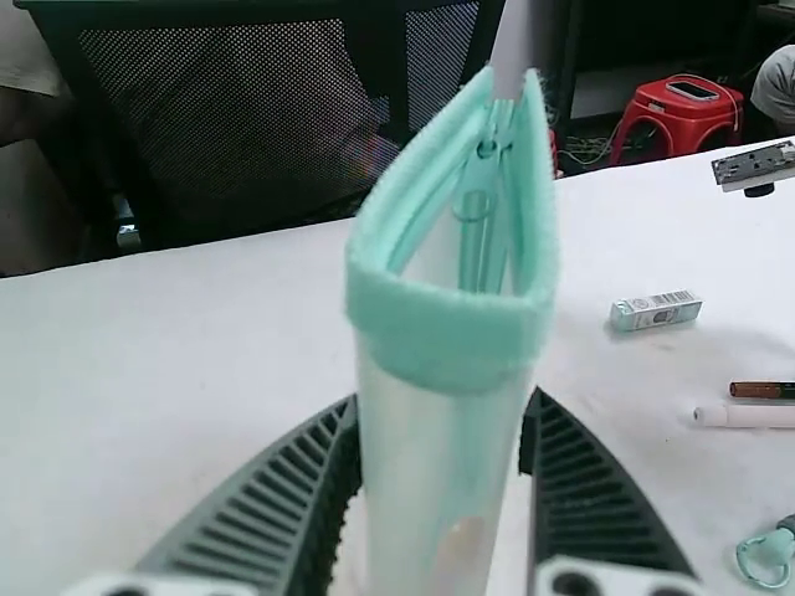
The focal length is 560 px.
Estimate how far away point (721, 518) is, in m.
0.268
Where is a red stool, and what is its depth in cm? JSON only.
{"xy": [686, 121], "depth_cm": 135.1}
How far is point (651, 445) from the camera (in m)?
0.304
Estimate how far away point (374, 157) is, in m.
0.669
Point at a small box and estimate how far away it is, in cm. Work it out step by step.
Pixel: (675, 307)
Edges: (611, 318), (700, 303)
Size in pixels = √((700 − 611)² + (318 − 303)²) = 90 px
Physical size ≈ 5.8 cm
Distance = focal length × physical size / size in pixels = 560 × 5.8 / 90 = 36.1 cm
